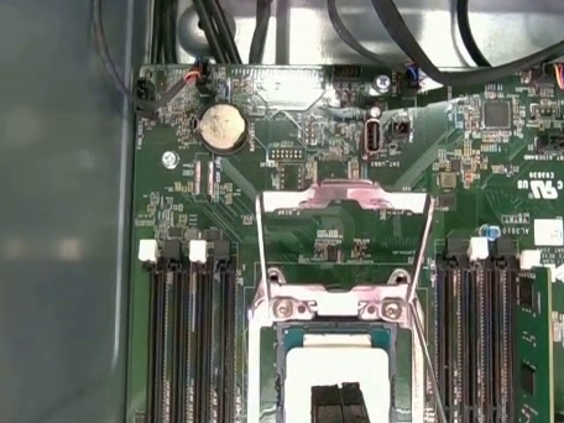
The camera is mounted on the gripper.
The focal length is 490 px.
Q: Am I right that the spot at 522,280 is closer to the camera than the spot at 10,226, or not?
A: no
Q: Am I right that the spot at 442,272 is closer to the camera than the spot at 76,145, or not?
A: no
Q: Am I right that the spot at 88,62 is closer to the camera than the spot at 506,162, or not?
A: yes
